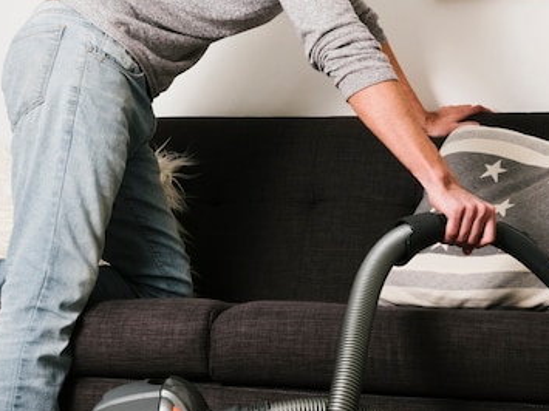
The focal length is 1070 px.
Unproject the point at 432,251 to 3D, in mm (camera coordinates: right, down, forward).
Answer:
(291, 84, 1973)

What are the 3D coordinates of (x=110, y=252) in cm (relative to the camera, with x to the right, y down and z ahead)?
(-33, 9, 212)

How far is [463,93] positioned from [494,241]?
1.19m

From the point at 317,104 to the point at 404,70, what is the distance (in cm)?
23

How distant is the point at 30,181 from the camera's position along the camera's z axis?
5.80 feet

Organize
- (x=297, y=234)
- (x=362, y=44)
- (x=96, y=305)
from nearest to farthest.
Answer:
1. (x=362, y=44)
2. (x=96, y=305)
3. (x=297, y=234)

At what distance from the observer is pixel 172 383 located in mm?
1220

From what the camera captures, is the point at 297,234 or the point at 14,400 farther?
the point at 297,234

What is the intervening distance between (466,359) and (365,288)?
425mm

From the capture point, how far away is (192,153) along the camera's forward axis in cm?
251

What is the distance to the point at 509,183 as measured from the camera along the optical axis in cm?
202

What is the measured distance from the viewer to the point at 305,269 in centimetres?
233

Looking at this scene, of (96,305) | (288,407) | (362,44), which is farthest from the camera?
(96,305)

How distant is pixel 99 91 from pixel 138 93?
120 mm

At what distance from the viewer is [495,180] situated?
2024 millimetres

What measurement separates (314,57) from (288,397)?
1.80 feet

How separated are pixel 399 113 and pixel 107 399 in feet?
1.97

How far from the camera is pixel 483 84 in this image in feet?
8.32

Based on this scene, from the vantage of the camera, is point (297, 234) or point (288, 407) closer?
point (288, 407)

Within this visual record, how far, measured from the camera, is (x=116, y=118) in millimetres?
1804

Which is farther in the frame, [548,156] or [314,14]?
[548,156]

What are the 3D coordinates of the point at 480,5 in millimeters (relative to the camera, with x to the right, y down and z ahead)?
(495, -482, 2550)

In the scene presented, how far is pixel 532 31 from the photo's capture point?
2.52 m
